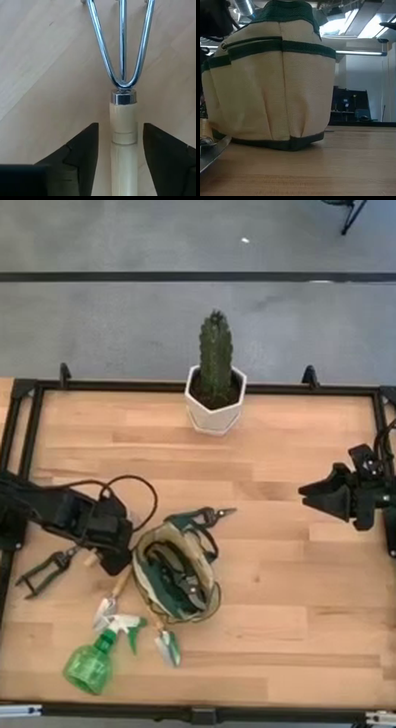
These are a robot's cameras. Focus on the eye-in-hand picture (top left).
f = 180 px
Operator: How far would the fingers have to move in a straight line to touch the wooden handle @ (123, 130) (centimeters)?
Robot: 0.6 centimeters
